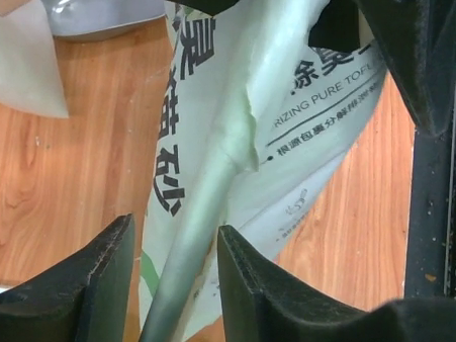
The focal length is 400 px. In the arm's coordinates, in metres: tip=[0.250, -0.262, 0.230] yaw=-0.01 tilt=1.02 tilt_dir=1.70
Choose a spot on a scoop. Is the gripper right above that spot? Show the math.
Scoop: pixel (91, 3)
Going straight down, the gripper lands at: (229, 231)
Offset right in the image ≈ -0.139 m
Offset up in the image ≈ 0.227 m
Image right, in the arm's axes = (cos(yaw), sin(yaw)) = (cos(-0.01), sin(-0.01)) = (1.000, -0.010)
Image up, in the arm's axes = (-sin(yaw), cos(yaw)) = (0.010, 1.000)
Move = offset right * image right + offset up * image up = -0.139 * (1.000, -0.010) + 0.227 * (0.010, 1.000) = (-0.137, 0.228) m
Target = tip + move = (0.250, -0.262) + (-0.137, 0.228) = (0.113, -0.034) m
Length of the move = sqrt((-0.137)^2 + 0.228^2) = 0.266 m
Lined up (within 0.02 m)? 0.266 >= 0.02, so no
